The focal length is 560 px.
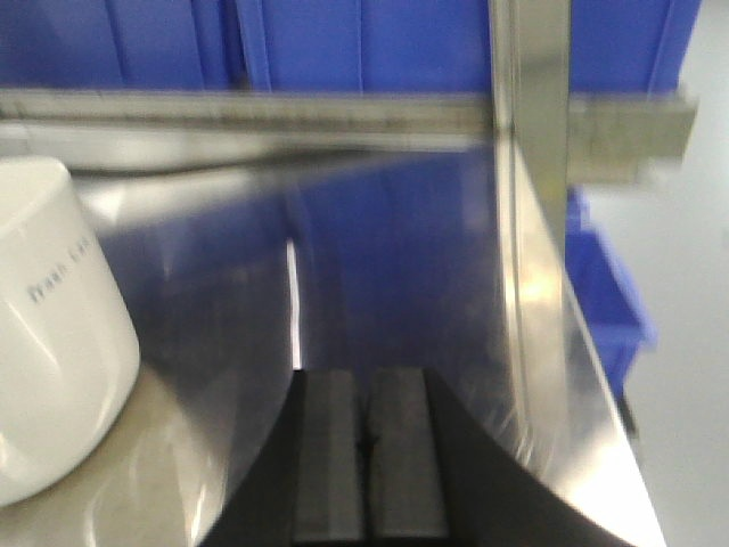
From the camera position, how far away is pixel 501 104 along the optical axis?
1.621ft

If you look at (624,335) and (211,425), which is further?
(624,335)

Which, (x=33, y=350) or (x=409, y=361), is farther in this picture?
(x=409, y=361)

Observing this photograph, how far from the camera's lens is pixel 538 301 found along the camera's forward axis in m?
0.312

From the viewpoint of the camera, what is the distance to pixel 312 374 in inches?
4.18

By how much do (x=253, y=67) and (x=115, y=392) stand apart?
1.370 ft

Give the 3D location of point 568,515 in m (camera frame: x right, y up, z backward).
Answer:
(0.024, -0.031, -0.068)

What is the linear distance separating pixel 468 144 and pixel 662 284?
99.2cm

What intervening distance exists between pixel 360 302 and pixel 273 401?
84 mm

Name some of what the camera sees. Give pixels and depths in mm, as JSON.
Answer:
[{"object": "white bin", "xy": [51, 343], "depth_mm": 232}, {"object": "blue crate", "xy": [604, 296], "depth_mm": 987}]

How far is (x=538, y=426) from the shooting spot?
24.6cm

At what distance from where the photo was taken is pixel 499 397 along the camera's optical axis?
26.3 centimetres

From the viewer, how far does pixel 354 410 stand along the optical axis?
0.312 feet

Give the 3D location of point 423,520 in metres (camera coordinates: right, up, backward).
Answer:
(0.008, -0.035, -0.074)

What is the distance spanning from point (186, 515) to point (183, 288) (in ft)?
0.549

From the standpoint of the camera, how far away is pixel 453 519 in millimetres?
71

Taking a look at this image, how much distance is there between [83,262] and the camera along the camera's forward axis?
251mm

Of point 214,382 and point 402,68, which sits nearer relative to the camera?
point 214,382
